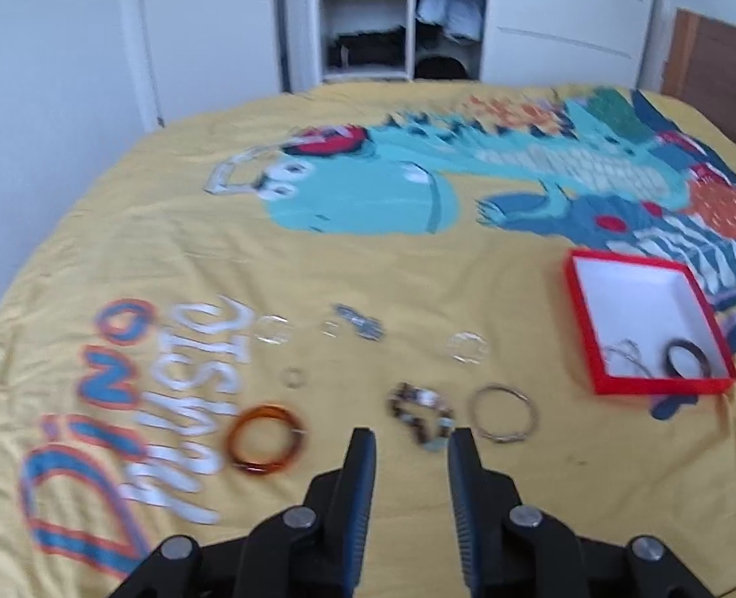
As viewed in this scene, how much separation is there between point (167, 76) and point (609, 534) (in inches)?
100.32

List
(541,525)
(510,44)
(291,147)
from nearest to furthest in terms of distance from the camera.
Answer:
(541,525) < (291,147) < (510,44)

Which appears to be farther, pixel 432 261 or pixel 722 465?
pixel 432 261

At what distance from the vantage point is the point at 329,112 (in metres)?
1.006

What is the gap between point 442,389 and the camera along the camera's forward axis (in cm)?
39.8

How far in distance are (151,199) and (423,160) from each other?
0.554 meters

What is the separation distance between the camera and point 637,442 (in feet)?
1.063

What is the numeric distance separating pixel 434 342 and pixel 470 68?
1833 millimetres

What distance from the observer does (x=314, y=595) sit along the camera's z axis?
0.207 feet

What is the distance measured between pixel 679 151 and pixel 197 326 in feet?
3.520

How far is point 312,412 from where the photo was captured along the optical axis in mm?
387

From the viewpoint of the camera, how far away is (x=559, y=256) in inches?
20.92

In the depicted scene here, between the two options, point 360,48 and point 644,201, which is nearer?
point 644,201

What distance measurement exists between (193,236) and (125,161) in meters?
0.626

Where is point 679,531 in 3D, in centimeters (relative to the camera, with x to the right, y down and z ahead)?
(28.4, 21.1, 24.9)

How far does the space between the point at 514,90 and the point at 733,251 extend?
2.869ft

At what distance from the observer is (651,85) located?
1.283 m

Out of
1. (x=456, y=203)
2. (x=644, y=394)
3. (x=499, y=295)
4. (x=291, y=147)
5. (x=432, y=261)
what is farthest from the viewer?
(x=291, y=147)

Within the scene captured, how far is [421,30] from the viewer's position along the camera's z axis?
139.1 cm

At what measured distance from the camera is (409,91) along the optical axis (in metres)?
1.106

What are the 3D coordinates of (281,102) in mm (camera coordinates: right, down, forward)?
(-273, -596, 1125)

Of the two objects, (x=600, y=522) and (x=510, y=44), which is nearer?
(x=600, y=522)

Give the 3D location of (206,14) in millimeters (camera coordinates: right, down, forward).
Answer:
(-853, -1444, 1582)
